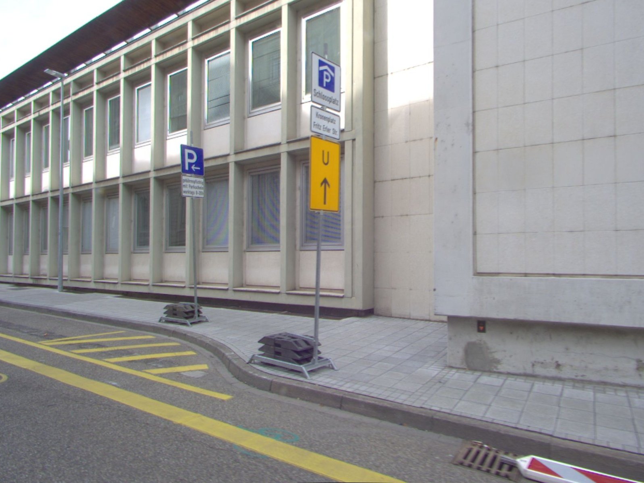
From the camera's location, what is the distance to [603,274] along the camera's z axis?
4.25 metres

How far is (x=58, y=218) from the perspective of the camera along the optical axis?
18.4 m

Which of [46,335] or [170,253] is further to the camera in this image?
[170,253]

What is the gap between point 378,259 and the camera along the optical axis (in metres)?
9.18

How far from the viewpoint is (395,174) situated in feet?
29.5

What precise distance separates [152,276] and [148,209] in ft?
10.9

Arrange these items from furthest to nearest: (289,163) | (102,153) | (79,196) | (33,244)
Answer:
(33,244), (79,196), (102,153), (289,163)

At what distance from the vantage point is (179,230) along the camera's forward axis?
1431cm

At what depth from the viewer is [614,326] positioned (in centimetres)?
413

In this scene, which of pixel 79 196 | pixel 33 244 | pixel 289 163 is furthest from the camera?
pixel 33 244

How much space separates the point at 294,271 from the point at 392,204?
3.10 m

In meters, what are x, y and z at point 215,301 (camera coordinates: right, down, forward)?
(-3.17, 1.73, 11.98)

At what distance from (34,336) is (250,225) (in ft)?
17.8

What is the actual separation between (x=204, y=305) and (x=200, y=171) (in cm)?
422

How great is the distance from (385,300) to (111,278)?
1169 centimetres

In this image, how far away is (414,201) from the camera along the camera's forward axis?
8697mm

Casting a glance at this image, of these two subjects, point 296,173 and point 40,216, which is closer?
point 296,173

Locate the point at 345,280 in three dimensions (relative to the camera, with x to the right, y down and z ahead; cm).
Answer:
(56, 86, 905)

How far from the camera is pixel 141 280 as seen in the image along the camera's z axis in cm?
1444

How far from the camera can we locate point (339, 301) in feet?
30.0

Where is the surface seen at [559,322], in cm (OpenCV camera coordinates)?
(274, 89, 440)

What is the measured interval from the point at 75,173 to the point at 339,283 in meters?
13.7

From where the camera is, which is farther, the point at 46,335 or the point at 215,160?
the point at 215,160
